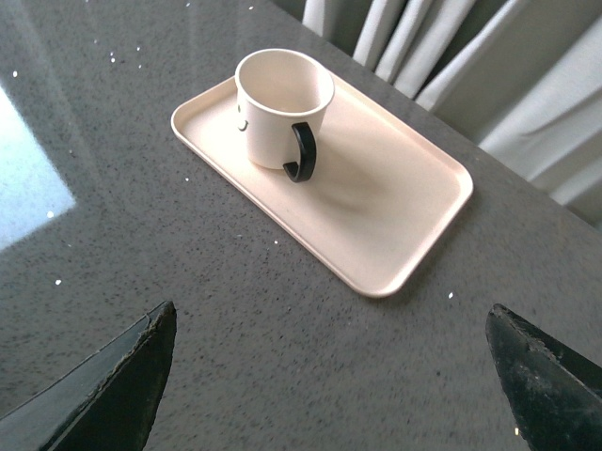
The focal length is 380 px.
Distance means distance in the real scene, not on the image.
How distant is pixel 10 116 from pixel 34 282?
0.165 metres

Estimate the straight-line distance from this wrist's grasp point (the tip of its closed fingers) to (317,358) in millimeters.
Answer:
206

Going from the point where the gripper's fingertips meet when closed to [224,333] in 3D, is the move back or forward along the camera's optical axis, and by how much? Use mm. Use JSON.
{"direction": "forward", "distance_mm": 186}

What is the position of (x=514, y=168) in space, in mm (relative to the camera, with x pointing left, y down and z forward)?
(-244, -70, 427)

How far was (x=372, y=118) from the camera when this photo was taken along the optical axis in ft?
1.364

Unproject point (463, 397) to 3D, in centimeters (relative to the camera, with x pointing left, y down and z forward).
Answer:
(-13.1, 13.6, 30.0)

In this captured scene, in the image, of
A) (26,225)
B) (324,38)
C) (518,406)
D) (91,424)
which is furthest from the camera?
(324,38)

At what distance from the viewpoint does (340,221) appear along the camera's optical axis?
34.7 cm

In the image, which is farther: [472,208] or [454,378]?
[472,208]

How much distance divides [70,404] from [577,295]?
43.5 cm

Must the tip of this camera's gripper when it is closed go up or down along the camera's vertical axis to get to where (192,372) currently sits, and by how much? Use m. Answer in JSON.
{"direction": "down", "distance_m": 0.081}

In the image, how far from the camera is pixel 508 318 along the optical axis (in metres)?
0.090

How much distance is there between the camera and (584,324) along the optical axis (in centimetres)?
35.2

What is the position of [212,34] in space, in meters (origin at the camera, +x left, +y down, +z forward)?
(0.102, -0.224, 0.426)

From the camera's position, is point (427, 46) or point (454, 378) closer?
point (454, 378)

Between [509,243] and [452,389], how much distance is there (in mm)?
163

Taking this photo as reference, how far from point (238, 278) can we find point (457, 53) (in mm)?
356

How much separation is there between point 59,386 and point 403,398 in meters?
0.276

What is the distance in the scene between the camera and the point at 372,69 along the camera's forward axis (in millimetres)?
468

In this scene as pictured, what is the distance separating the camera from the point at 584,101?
0.362 meters

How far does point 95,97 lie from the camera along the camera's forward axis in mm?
359

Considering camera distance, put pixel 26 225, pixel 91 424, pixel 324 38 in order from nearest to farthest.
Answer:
1. pixel 91 424
2. pixel 26 225
3. pixel 324 38

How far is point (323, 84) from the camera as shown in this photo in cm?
33.4

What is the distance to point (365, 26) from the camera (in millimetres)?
463

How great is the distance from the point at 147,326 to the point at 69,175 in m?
0.295

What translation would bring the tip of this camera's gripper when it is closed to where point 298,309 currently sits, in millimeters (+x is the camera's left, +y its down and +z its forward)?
(10, 43, 205)

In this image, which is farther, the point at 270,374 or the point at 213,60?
the point at 213,60
